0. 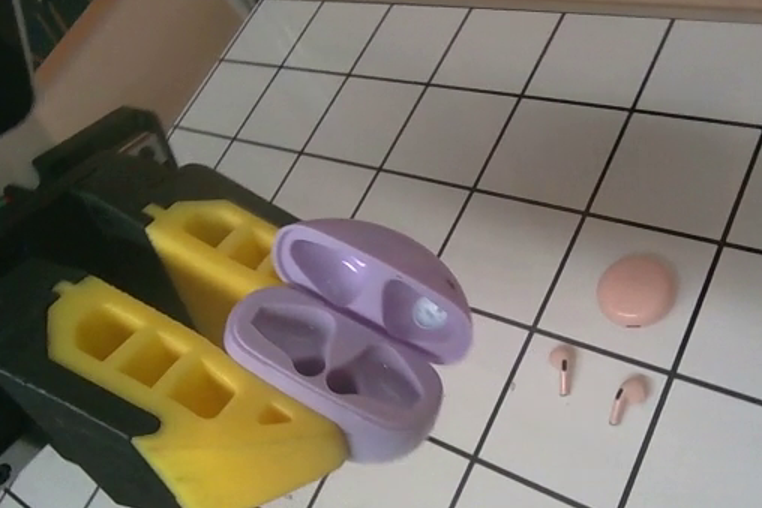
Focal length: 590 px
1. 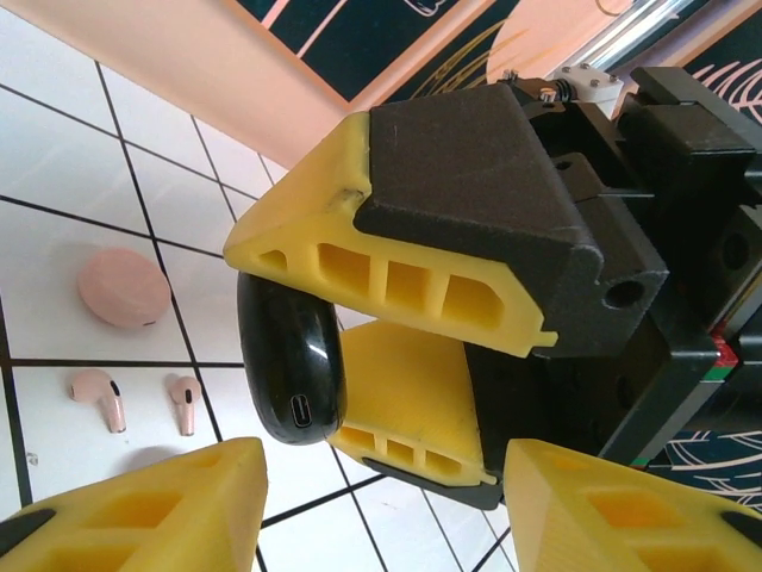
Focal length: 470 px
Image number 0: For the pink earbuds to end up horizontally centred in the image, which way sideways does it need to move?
left

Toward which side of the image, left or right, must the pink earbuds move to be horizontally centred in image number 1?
right

